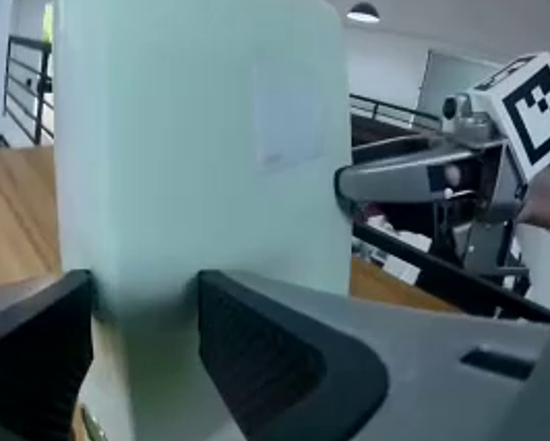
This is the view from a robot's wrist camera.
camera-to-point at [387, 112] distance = 253.2in.
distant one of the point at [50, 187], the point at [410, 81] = The point at [410, 81].
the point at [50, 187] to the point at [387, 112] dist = 270.6in.
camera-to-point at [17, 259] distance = 12.2in.
